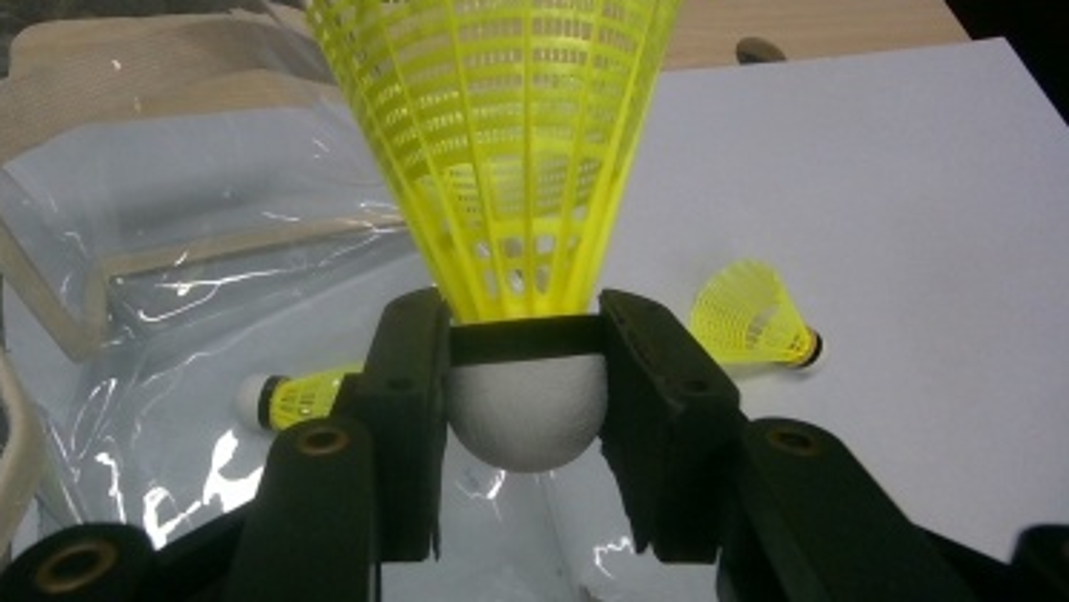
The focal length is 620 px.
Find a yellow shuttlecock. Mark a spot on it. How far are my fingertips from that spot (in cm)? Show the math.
Where the fingertips would meet: pixel (518, 339), depth ≈ 11.2 cm
Yellow shuttlecock: pixel (749, 328), depth ≈ 35.9 cm
Forward = object depth - fingertip depth = 35.9 - 11.2 = 24.7 cm
Right of the fingertips ≈ 15.8 cm
Down from the fingertips ≈ 0.8 cm
Total distance = √(forward² + right² + down²) = √(24.7² + 15.8² + 0.8²) = 29.3 cm
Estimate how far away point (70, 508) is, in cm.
27.9
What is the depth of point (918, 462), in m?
0.378
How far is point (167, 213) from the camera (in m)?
0.334
